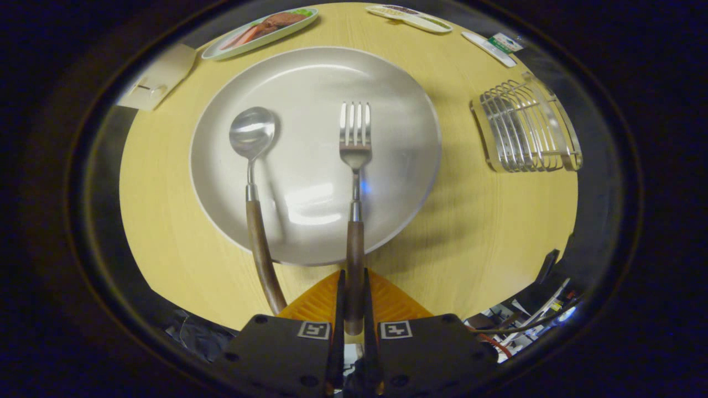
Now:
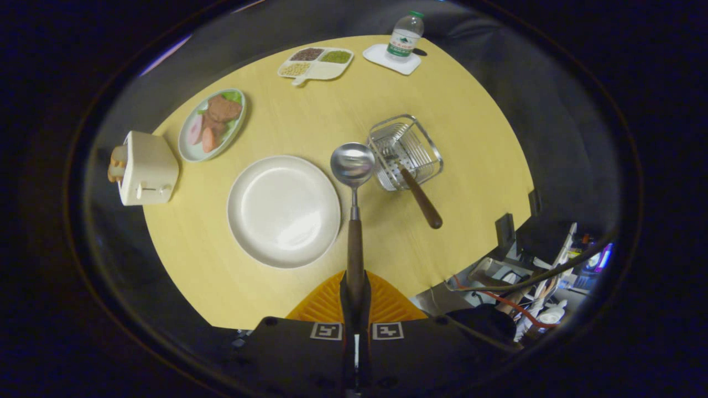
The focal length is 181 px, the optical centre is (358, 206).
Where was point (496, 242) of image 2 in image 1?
[535, 277]
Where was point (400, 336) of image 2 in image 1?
on the gripper
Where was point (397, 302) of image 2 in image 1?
on the gripper
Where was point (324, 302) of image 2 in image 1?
on the gripper
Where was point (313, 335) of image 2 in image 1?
on the gripper
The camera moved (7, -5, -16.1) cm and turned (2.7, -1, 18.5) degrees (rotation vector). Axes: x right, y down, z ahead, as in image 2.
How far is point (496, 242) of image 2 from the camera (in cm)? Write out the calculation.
Match in image 1: (535, 277)
Lens distortion: too large to triangulate
Depth by eye ≈ 35.8 cm
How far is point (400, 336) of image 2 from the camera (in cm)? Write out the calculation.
Match in image 1: it moves with the camera, so can't triangulate
Depth by eye ≈ 5.5 cm
